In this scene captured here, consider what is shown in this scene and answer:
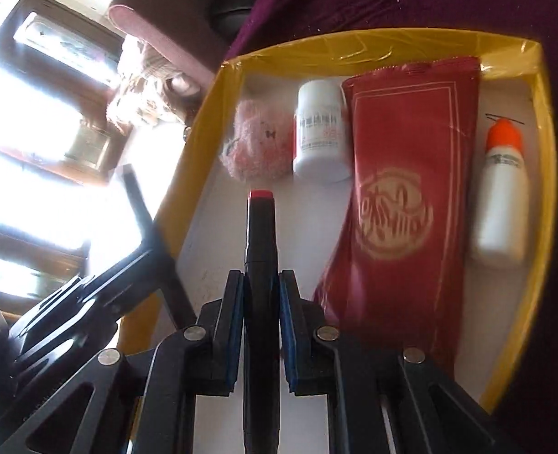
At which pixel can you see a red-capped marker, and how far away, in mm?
[261, 275], 118 mm

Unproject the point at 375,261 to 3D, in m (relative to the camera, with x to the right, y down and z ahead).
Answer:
(0.042, 0.015, 0.117)

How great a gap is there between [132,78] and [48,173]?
1.340m

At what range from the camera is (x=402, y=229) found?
0.111 meters

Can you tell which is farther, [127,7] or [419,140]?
[127,7]

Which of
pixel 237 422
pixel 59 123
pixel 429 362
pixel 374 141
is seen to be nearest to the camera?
pixel 429 362

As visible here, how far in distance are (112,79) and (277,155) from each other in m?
3.142

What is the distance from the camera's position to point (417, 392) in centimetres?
5.8

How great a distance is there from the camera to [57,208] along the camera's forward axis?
216.8 cm

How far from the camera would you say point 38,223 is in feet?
6.705

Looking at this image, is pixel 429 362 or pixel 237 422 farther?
pixel 237 422

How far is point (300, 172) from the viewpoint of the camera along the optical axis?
15.9 centimetres

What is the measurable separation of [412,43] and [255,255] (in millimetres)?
144

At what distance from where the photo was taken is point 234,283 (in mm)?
111

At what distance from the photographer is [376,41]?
0.134m

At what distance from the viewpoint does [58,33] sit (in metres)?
1.653

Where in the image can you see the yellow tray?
(547, 166)

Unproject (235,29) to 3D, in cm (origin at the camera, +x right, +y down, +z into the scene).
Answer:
(-17.9, -86.6, 100.9)

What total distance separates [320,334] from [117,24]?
4.480 feet

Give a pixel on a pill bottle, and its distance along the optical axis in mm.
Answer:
[321, 134], 142 mm
